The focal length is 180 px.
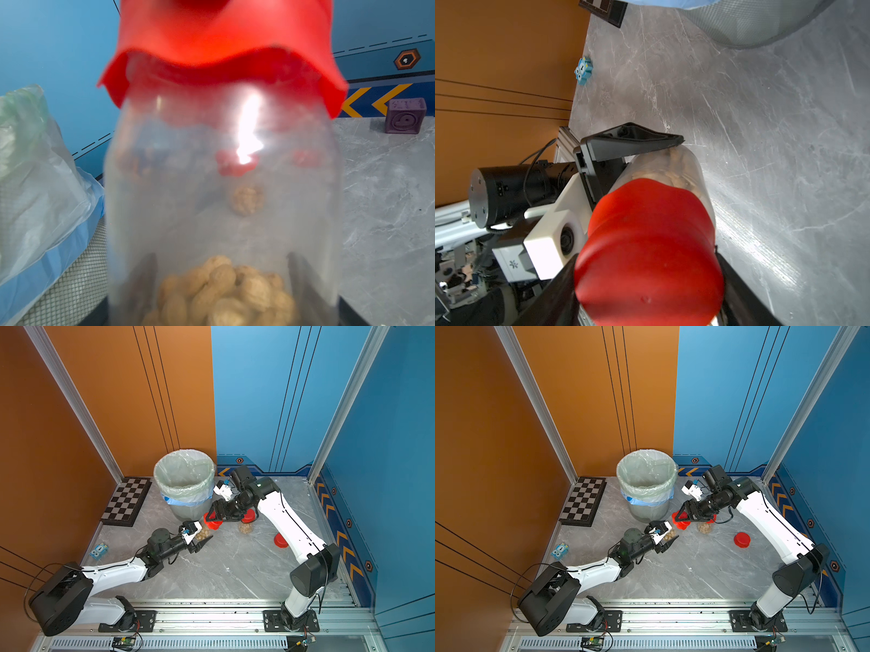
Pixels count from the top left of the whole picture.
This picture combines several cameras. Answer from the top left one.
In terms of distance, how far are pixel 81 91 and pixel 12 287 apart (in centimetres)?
46.6

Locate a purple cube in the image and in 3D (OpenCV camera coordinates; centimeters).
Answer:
(405, 115), at (40.1, -9.4, 37.4)

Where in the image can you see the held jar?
[222,184]

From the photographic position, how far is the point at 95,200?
20.1 cm

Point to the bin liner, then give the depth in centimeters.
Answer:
[25,169], 14.1 centimeters

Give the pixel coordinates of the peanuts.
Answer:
(222, 293)

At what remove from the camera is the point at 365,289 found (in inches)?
8.48

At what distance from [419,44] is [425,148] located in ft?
0.81

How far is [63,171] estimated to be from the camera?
17.3 cm

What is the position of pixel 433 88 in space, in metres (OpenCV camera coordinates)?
(0.536, -0.172, 0.431)

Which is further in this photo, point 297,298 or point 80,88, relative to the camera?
point 80,88

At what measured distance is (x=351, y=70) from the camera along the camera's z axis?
509 mm

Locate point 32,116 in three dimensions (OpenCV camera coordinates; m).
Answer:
(-0.144, -0.034, 0.147)

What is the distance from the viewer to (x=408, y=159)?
337 mm

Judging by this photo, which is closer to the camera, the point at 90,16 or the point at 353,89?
the point at 90,16

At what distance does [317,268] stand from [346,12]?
1.916ft

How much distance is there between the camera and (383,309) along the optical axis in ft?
0.65

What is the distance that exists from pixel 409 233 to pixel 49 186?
1.390 feet

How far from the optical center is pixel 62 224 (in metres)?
0.16

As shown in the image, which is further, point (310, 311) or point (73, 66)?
point (73, 66)

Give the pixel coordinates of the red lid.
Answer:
(222, 42)

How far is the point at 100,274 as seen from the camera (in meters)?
0.20
